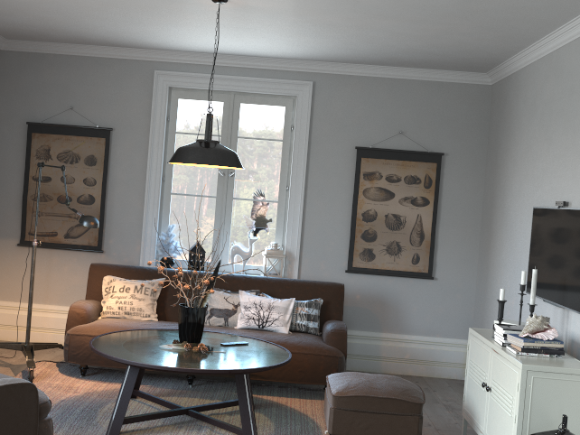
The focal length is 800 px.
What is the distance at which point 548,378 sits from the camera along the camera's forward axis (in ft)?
13.4

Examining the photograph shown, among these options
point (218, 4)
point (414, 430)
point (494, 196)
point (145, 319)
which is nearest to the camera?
point (414, 430)

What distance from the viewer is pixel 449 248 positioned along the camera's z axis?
727cm

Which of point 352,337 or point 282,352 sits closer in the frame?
point 282,352

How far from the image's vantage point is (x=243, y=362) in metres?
4.85

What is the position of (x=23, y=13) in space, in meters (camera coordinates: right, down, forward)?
(-2.03, -1.55, 5.97)

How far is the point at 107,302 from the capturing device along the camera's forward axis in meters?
6.42

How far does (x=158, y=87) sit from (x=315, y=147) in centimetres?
153

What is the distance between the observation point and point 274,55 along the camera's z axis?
7.00 meters

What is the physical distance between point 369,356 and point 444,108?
2.32m

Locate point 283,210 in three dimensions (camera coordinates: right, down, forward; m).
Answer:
(-0.06, -0.06, 7.29)

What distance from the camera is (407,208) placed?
7.22 meters

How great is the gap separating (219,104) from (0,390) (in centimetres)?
415

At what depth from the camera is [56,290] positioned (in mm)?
7252

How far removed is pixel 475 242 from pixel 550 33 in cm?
235

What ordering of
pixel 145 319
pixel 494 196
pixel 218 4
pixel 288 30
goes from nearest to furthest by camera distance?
pixel 218 4
pixel 288 30
pixel 145 319
pixel 494 196

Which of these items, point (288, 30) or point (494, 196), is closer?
point (288, 30)

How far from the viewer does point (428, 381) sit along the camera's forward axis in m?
7.07

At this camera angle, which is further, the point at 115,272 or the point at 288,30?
the point at 115,272

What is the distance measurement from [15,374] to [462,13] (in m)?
4.13

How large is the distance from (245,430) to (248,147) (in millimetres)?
3147

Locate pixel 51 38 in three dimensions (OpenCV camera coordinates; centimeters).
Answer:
(-210, -157, 692)

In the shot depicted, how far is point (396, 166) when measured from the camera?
284 inches
